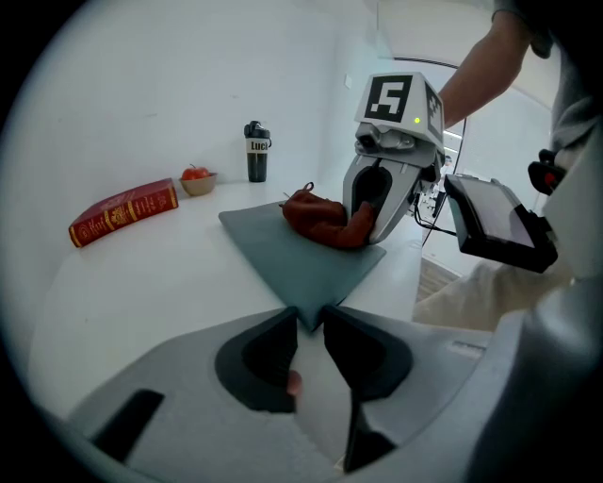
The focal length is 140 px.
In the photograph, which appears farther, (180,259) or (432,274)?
(432,274)

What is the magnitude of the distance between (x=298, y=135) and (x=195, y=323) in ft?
2.503

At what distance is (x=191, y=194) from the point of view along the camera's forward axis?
0.328 metres

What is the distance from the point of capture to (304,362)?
0.080 metres

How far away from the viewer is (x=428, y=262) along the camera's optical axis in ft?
5.407

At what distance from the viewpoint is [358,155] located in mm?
175

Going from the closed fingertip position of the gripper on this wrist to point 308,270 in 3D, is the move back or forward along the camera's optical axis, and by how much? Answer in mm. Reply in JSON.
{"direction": "forward", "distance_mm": 38}

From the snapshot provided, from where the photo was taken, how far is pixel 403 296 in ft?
0.436

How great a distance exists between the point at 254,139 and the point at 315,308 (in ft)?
1.696

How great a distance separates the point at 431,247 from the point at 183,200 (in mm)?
2729

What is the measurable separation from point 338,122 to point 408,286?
99.6 cm

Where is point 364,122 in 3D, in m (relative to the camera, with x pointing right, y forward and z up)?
(0.070, 0.130, 0.138)

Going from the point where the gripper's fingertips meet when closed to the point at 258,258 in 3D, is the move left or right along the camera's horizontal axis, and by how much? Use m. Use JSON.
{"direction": "left", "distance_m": 0.059}

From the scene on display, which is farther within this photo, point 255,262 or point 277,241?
point 277,241

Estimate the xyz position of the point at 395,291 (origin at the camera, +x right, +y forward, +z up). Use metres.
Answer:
(0.102, 0.138, -0.058)

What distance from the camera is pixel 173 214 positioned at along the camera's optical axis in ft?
0.779

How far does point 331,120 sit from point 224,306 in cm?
98.5

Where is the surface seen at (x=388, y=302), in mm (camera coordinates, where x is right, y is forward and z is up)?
(87, 126, -64)

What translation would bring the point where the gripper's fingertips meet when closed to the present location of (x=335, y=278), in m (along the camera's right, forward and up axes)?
(0.025, 0.033, 0.013)

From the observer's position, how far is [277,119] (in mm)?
485

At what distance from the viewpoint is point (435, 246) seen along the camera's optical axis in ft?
5.702

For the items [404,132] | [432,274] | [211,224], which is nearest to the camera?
[404,132]

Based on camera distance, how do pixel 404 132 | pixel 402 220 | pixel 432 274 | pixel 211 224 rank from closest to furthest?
pixel 404 132 → pixel 211 224 → pixel 402 220 → pixel 432 274

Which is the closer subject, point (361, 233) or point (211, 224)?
point (361, 233)

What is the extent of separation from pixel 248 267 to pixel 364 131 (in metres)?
0.201

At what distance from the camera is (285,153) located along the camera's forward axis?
598mm

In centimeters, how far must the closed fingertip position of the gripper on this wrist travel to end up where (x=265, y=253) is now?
8.2
